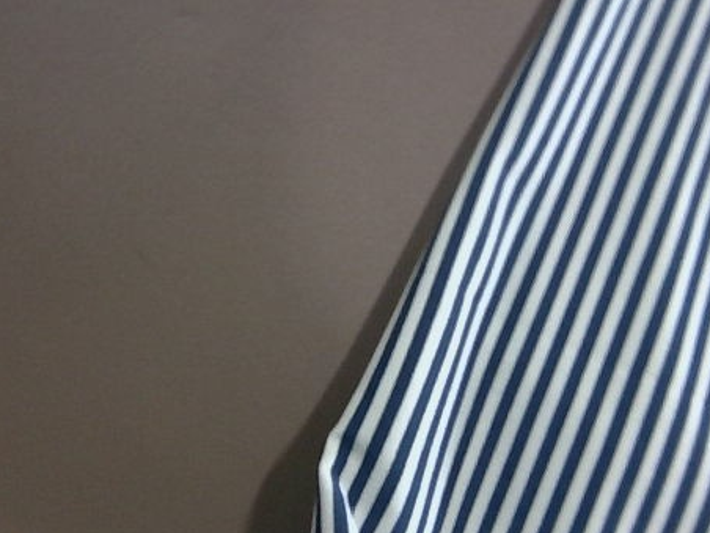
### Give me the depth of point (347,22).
Approximately 8 inches

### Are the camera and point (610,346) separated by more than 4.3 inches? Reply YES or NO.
YES

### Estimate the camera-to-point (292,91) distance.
Approximately 8 inches

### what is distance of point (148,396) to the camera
Approximately 7 inches

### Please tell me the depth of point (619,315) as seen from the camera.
Approximately 8 inches

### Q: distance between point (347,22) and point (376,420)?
Approximately 4 inches

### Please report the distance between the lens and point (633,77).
Approximately 8 inches

